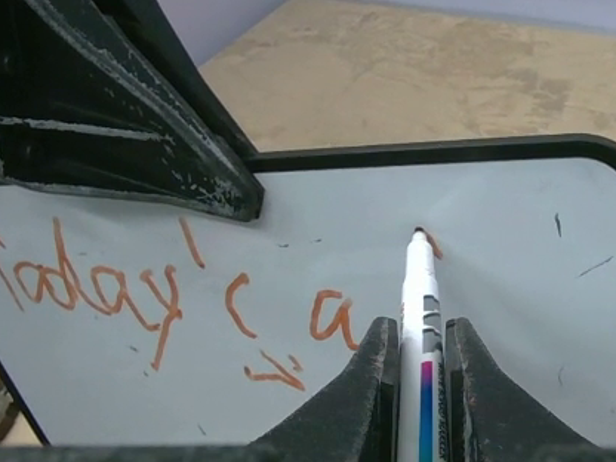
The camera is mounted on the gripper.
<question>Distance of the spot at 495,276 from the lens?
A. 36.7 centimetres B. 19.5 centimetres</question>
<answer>B.</answer>
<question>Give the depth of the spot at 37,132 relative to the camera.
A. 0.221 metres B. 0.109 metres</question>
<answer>A.</answer>
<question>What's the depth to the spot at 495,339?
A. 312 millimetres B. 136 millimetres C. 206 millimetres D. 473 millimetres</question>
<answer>C.</answer>
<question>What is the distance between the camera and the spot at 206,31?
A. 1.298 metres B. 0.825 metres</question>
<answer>B.</answer>
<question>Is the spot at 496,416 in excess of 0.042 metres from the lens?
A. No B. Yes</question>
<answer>B.</answer>
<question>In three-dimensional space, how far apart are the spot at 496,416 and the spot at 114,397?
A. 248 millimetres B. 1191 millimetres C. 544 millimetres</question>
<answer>A.</answer>
